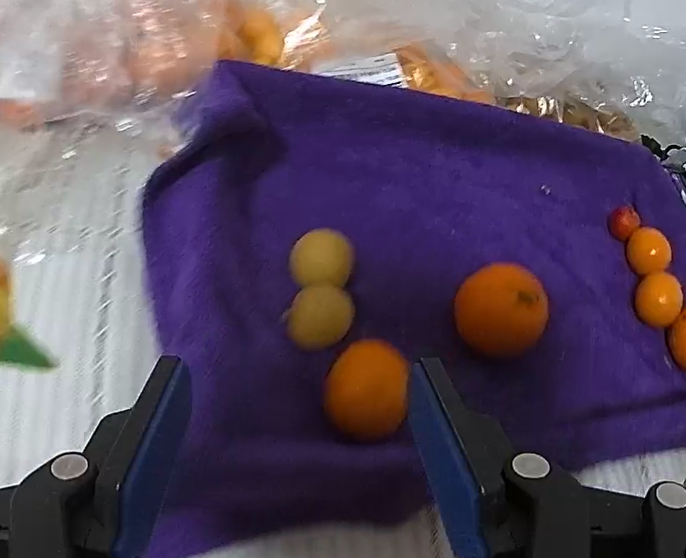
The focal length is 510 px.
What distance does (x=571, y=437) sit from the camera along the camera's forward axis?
17.9 cm

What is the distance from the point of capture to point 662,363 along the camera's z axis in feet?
0.83

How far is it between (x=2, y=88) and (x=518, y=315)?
27.3 centimetres

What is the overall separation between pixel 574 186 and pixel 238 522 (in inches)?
11.76

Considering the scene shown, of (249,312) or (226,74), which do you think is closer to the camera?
(249,312)

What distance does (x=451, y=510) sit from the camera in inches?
3.24

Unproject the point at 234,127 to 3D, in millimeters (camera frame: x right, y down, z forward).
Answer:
(-47, -66, 211)

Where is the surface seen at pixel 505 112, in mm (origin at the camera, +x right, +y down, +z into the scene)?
(105, -104, 299)

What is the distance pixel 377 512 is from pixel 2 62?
0.895 ft

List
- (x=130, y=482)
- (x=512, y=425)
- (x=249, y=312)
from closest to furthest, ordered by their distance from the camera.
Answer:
(x=130, y=482) < (x=249, y=312) < (x=512, y=425)

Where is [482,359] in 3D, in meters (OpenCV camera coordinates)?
(0.064, 0.037, 0.223)

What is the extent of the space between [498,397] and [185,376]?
15.0cm

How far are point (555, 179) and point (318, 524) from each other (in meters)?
0.27

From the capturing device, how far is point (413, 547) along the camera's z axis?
171mm

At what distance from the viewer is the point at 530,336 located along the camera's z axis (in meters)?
0.21

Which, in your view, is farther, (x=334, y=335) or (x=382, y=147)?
(x=382, y=147)

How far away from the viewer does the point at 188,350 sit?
0.15 metres

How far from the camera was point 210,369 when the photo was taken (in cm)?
15.2

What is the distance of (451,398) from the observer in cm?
10.1

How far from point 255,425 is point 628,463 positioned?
18.7 cm

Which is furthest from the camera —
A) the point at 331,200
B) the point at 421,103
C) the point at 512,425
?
the point at 421,103

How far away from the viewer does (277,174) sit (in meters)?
0.26

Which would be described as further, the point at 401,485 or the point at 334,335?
the point at 334,335
